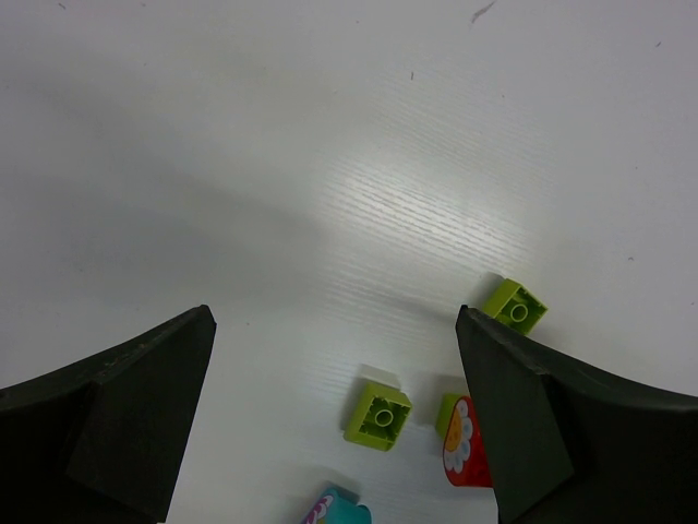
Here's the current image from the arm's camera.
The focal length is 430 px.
> Could you tell me whether the small green brick located at (x=384, y=408) would fit into a gap 3 inches wide? Yes or no?
yes
> i need the depth for the small green brick located at (x=384, y=408)
No need to be exact.
12 inches
